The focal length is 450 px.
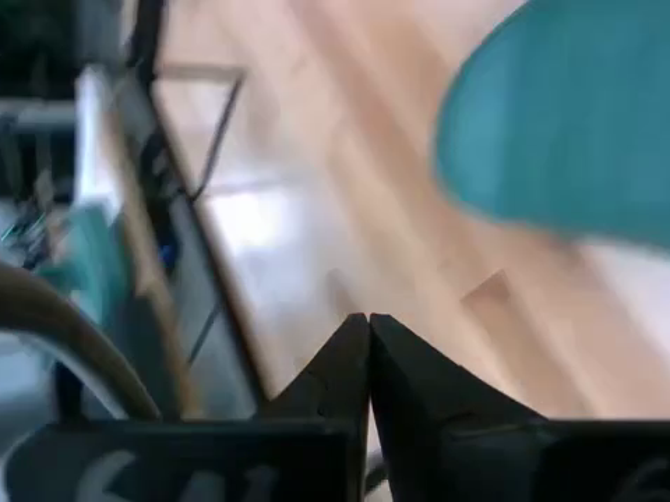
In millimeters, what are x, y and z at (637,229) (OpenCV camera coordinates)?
(92, -7, 138)

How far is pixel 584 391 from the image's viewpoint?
8.58 inches

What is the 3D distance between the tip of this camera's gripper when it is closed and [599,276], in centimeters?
14.6

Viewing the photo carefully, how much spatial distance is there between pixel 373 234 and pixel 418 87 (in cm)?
10.6

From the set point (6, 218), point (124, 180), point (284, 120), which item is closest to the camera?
point (124, 180)

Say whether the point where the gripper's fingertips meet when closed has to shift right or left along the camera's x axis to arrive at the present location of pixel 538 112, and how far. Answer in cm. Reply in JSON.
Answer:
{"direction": "right", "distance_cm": 6.5}

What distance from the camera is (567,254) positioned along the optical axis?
21.5 centimetres

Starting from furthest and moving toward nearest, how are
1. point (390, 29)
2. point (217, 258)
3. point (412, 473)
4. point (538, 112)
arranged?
point (217, 258), point (390, 29), point (538, 112), point (412, 473)

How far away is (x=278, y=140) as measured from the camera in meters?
0.420

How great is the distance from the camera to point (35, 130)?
386.6cm

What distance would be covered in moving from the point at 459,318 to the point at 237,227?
323 mm

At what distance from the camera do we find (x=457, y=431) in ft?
0.179

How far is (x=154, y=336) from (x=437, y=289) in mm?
176

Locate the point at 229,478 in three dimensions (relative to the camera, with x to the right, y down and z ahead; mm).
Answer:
(-8, 18, 34)

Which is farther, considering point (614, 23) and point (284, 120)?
point (284, 120)

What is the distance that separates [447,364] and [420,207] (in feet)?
0.726

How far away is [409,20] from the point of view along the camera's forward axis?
0.271m

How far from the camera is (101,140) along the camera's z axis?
357 mm

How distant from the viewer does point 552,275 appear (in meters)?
0.223

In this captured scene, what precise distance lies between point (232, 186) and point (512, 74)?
0.398 meters

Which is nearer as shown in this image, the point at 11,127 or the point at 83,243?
the point at 83,243

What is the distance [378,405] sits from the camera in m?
0.084

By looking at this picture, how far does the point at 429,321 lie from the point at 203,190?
0.409 metres

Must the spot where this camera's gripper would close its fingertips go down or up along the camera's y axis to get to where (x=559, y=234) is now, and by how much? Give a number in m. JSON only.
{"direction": "up", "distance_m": 0.028}

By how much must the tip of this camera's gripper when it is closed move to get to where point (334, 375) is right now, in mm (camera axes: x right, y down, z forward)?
(-9, -1, -39)

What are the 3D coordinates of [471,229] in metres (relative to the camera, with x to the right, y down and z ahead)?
(0.077, -0.012, 0.258)
